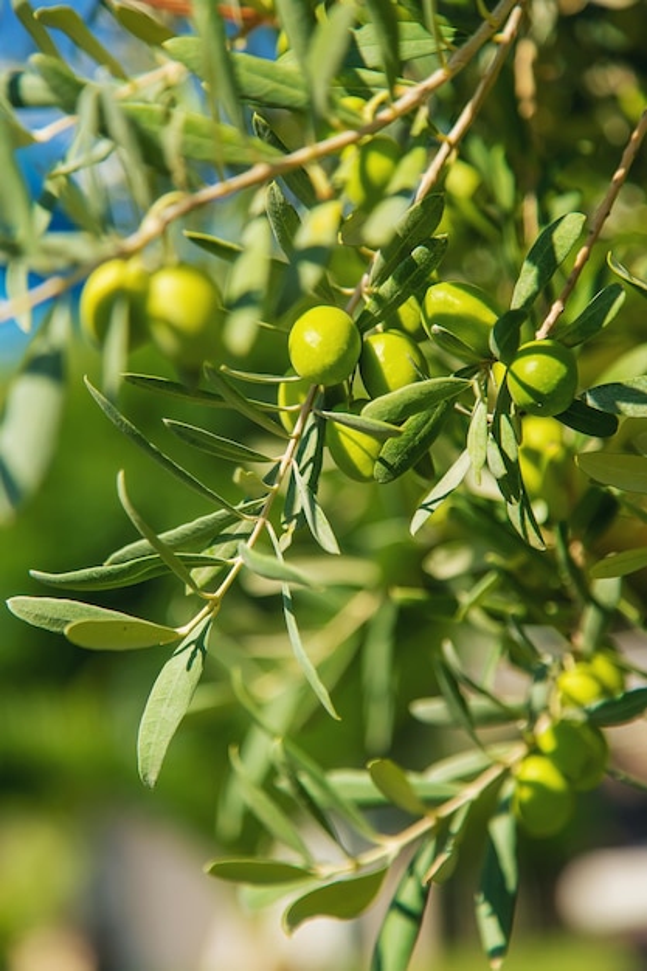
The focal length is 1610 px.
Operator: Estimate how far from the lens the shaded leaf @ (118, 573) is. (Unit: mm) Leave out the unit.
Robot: 420
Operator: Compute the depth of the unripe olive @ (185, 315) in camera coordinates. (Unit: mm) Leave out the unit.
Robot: 346
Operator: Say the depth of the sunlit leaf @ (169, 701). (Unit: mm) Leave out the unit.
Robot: 405
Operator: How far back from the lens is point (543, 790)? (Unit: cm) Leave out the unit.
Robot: 50.8
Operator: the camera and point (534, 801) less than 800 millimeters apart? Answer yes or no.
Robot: Yes.
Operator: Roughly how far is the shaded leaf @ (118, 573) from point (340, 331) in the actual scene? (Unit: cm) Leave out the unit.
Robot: 9.0
